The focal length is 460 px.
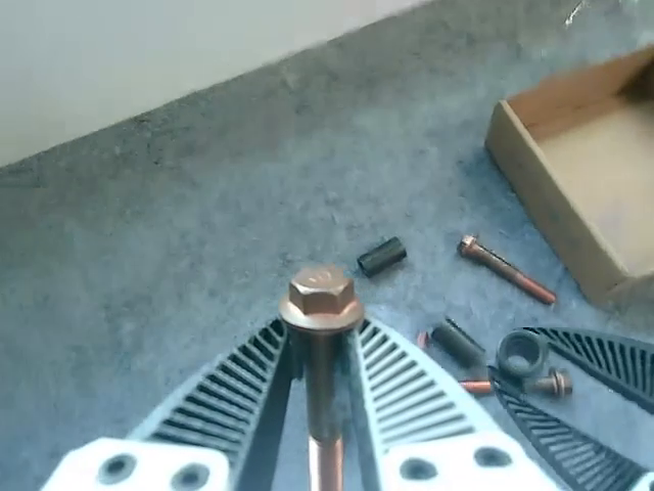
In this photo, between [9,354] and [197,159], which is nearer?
[9,354]

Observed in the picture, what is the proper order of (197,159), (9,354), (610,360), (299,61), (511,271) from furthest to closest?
(299,61) → (197,159) → (9,354) → (511,271) → (610,360)

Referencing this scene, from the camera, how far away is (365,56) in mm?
449

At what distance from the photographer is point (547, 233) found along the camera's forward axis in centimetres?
34.1

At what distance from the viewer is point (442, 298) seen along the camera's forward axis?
13.23 inches

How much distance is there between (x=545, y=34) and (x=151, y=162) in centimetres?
38.6

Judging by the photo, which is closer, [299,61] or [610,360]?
[610,360]

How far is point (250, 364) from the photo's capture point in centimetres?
10.4

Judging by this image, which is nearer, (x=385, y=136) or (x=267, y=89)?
(x=385, y=136)

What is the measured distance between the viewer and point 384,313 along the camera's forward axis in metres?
0.336

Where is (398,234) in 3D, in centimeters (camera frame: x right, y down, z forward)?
(5.6, -0.8, 36.3)

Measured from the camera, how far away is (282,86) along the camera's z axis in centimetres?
44.6

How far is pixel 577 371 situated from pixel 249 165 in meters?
0.300

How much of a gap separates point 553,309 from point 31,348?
1.284ft

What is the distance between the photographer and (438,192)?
375 millimetres

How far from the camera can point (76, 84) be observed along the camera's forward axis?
1.341 feet

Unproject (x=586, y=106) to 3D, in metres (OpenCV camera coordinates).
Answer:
(0.219, -0.117, 0.390)

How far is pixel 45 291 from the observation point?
379 millimetres

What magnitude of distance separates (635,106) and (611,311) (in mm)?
184

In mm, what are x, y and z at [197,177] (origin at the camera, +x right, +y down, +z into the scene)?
(-116, -60, 411)

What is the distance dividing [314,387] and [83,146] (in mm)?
420

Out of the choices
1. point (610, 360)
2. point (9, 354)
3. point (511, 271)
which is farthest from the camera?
point (9, 354)

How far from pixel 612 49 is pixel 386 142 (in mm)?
224
